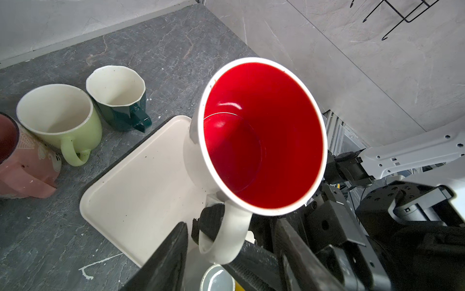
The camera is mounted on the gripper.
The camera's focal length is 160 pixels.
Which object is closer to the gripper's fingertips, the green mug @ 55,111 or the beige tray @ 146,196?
beige tray

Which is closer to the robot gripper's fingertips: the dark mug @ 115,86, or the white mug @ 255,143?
white mug

